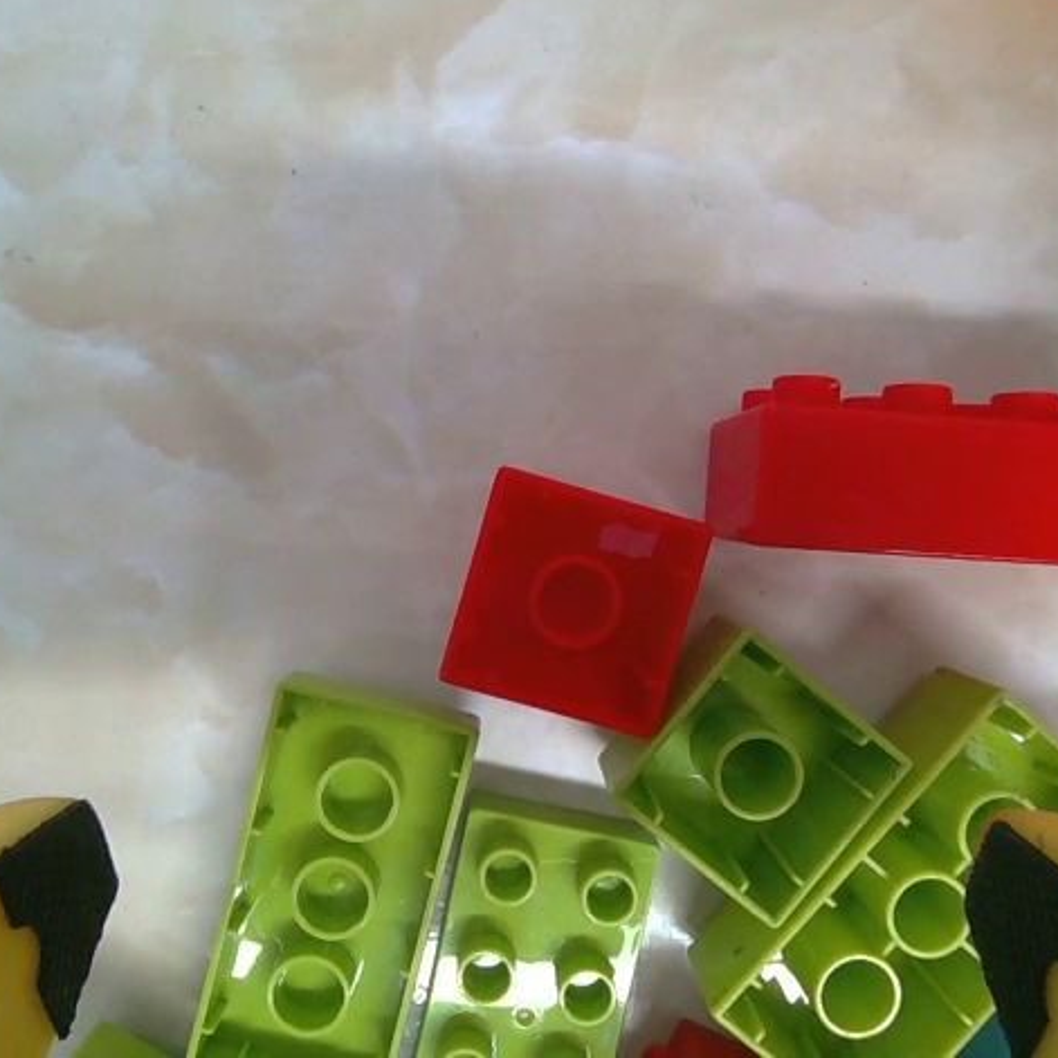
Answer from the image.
**For my lab report, what is the width of the small red lego at [576, 598]? Roughly is fine. Tell me briefly.**
32 mm

**Give me the range from the camera to the small red lego at [576, 598]. Roughly is fine. Tell me briefly.**
Somewhere near 127 mm.

**distance from camera to the long red lego at [958, 484]? Roughly is fine. Tell me briefly.**
Roughly 117 mm.

